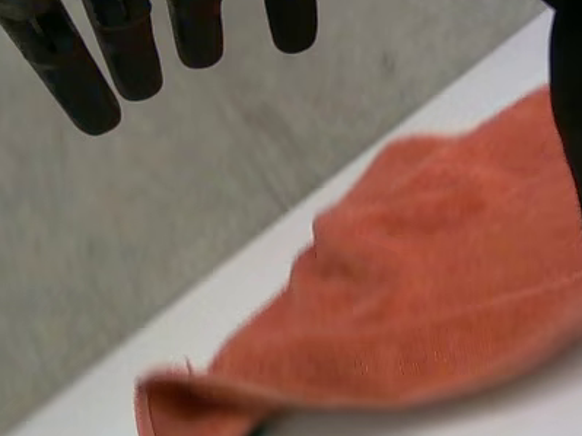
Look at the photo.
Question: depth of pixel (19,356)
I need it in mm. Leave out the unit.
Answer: 571

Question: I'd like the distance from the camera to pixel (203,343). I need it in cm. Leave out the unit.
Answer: 49.4

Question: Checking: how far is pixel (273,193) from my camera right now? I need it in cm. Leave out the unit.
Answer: 68.1

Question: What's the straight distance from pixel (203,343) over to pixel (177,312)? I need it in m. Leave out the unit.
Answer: 0.117

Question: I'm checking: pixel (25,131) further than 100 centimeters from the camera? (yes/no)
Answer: No.

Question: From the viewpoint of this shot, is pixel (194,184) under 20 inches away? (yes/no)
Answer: No.

